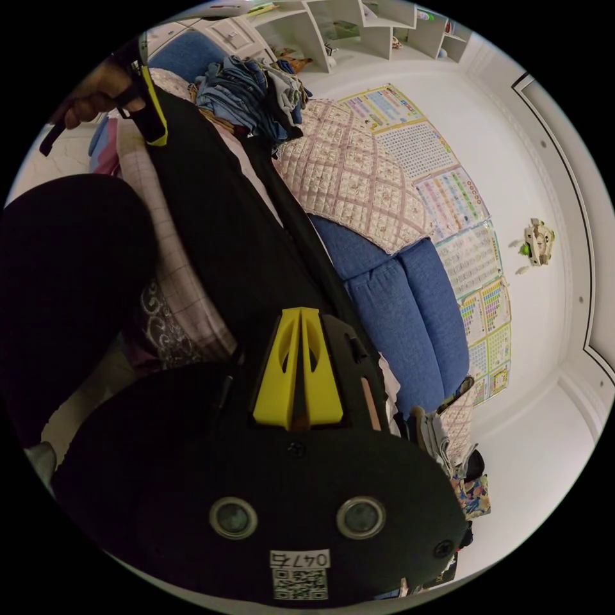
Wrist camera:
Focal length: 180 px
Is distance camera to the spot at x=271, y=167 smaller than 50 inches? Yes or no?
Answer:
Yes.
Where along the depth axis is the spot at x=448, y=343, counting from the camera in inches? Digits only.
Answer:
47.4
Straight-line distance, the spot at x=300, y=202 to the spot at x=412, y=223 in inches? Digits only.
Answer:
30.6
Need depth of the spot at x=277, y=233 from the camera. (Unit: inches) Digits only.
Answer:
21.1
